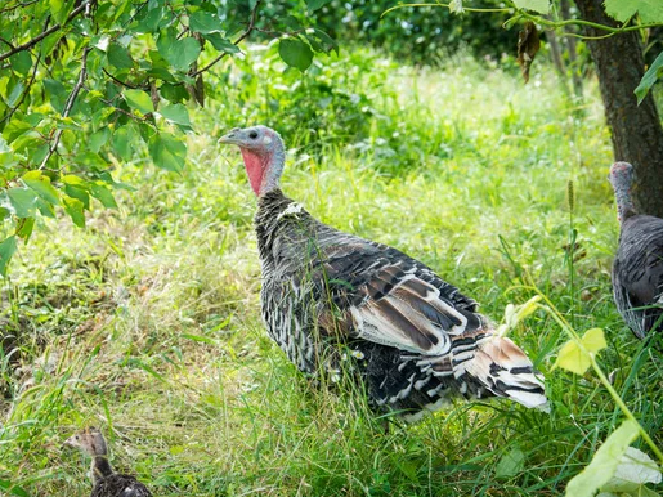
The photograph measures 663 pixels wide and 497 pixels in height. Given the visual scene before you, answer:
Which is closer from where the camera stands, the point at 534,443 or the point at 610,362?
the point at 534,443

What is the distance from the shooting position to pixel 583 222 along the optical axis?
5.88 m

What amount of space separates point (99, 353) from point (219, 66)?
169 inches

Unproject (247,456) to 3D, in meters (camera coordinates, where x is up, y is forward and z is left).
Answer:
(-0.79, 3.13, 0.32)

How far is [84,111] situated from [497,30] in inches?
401

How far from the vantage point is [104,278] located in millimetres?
5106

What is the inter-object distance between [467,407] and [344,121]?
177 inches

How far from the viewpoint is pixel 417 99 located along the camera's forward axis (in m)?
8.10

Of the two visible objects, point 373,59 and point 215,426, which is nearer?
point 215,426

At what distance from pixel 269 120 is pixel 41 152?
13.5 feet

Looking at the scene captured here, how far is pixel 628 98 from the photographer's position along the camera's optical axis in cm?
487

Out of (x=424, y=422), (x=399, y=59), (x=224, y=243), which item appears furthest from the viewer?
(x=399, y=59)

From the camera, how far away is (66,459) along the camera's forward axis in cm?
333

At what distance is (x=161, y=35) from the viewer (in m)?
2.75

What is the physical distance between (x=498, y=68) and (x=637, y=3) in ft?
29.5

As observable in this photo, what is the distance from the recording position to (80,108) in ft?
9.70

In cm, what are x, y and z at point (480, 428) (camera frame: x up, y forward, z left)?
(-67, 313, -56)

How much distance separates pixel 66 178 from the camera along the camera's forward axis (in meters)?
2.80

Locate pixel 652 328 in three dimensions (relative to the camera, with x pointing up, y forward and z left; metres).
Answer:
(-0.33, 3.42, -1.31)

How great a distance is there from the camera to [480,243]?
5.47 m

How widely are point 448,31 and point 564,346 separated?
11.2 meters

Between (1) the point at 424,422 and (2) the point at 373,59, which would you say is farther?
(2) the point at 373,59

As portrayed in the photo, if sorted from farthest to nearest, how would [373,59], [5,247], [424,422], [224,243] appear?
[373,59] > [224,243] > [424,422] > [5,247]
